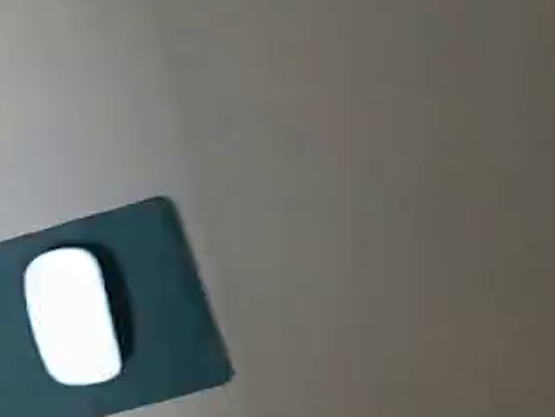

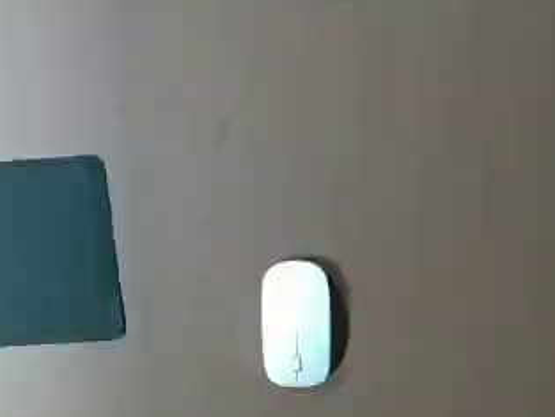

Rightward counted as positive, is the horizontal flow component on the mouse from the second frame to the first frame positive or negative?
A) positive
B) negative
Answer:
B) negative
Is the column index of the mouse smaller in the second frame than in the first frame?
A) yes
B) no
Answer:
B) no
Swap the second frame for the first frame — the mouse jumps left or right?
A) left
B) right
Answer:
A) left
